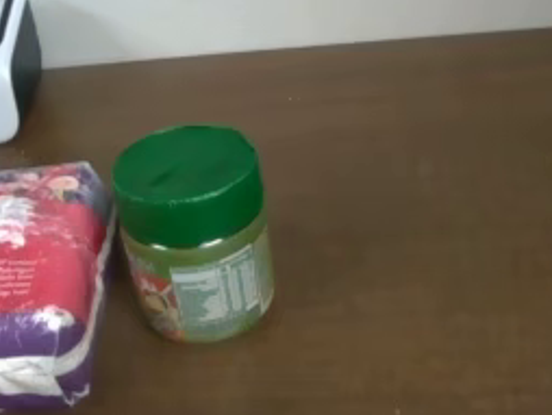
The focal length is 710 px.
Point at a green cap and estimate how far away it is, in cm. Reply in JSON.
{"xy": [187, 177], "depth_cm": 30.5}
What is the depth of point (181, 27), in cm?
62.5
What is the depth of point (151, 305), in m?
0.328
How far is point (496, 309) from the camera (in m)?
0.335
